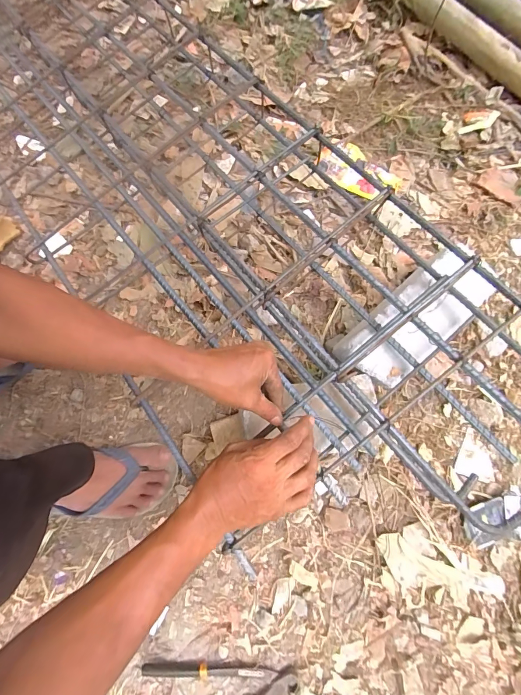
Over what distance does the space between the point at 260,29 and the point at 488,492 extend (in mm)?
1098

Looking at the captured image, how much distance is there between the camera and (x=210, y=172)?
0.718 meters

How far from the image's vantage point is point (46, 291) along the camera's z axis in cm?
32.6

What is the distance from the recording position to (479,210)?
71.3cm

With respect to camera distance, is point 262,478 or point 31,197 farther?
point 31,197

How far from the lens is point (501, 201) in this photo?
722 mm

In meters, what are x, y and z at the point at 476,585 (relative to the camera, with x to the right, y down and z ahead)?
(0.312, 0.343, 0.578)

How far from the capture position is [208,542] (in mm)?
385

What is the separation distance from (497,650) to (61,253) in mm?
972

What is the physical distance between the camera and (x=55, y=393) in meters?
0.609

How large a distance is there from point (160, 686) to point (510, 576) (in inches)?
21.19

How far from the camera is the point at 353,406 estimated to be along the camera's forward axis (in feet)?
1.734

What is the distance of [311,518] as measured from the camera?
601mm

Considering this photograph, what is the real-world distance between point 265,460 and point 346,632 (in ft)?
1.186

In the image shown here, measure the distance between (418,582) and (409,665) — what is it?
102mm

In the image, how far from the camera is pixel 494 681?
0.566 metres

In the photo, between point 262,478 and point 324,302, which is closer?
point 262,478

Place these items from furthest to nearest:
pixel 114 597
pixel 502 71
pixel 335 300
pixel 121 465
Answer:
1. pixel 502 71
2. pixel 335 300
3. pixel 121 465
4. pixel 114 597

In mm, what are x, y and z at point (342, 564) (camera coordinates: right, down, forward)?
(121, 329, 587)

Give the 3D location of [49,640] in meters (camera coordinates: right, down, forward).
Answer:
(-0.167, 0.226, 0.283)

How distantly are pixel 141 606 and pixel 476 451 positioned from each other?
1.830ft

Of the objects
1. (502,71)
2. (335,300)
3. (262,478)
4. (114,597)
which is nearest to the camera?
(114,597)

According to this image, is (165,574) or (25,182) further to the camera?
(25,182)
